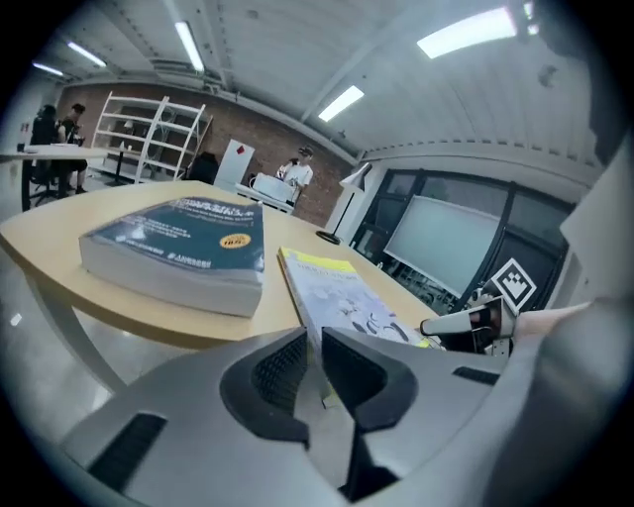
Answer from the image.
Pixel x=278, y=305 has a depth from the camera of 17.0 cm.
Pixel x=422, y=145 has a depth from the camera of 200.3 cm.
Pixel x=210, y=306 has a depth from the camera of 10.9 cm.
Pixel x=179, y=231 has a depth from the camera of 11.7 cm.
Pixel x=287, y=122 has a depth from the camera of 276.9 cm.
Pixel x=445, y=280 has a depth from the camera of 173.3 cm.
